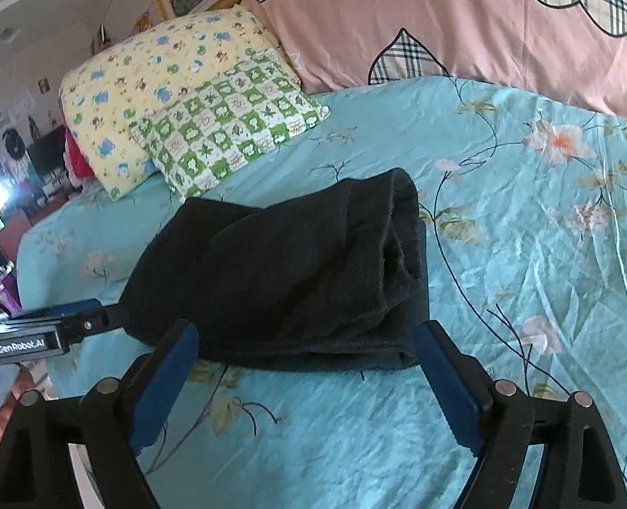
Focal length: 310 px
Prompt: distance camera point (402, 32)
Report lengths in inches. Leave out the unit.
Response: 17.1

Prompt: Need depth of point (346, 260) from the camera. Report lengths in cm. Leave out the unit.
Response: 17.5

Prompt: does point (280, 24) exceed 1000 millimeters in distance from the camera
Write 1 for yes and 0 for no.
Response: 0

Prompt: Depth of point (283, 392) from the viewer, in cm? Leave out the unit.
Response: 19.4

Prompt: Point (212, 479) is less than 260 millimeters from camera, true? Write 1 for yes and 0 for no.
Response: 1

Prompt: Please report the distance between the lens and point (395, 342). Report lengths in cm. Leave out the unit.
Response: 16.5

